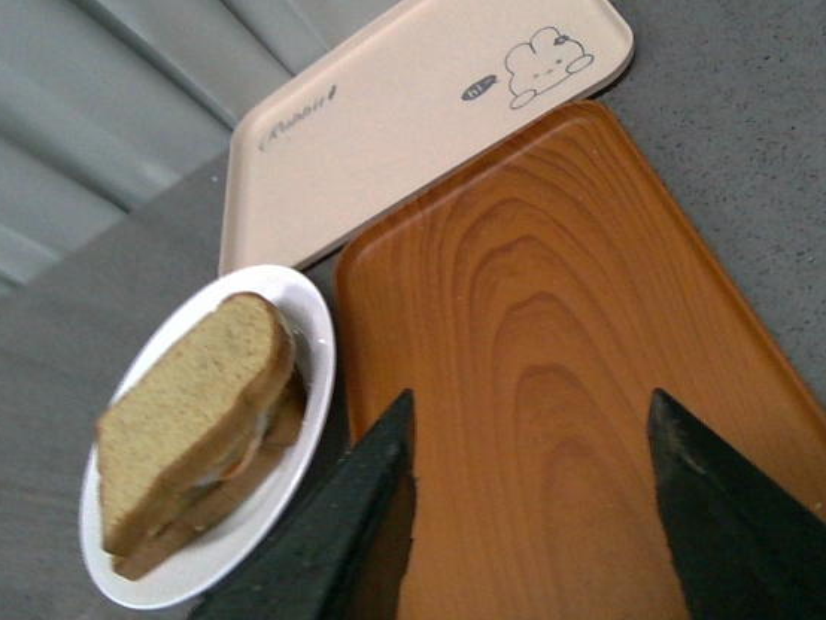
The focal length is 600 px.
1. What's the approach-axis offset to the bread at [190, 415] from the fingertips?
A. 37 cm
B. 81 cm
C. 17 cm
C. 17 cm
2. Gripper-to-bread at [190, 415] alignment offset, please.
A. right: 17 cm, then down: 17 cm
B. left: 17 cm, then down: 17 cm
C. right: 17 cm, then up: 17 cm
D. left: 17 cm, then up: 17 cm
B. left: 17 cm, then down: 17 cm
3. how far in front of the tool tip is the wooden tray at [544, 288], along the approach
A. 47 cm
B. 21 cm
B. 21 cm
4. Left or right of the gripper: the plate at [212, 556]?
A. left
B. right
A. left
